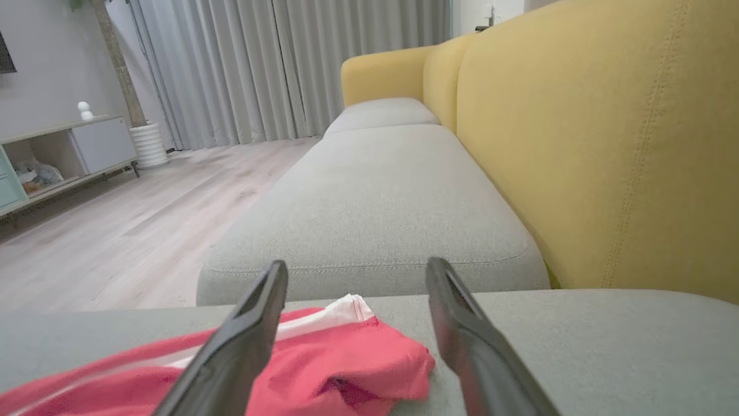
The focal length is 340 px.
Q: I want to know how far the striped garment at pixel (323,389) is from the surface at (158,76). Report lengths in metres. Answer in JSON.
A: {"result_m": 4.041}
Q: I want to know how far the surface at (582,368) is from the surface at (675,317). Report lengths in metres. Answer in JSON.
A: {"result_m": 0.134}
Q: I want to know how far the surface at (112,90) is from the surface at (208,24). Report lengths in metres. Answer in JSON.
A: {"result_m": 1.037}
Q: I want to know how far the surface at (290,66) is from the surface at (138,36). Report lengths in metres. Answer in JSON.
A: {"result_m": 1.457}
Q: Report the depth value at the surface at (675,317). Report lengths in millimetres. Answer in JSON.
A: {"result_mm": 311}
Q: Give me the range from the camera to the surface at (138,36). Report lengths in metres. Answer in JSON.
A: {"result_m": 3.245}
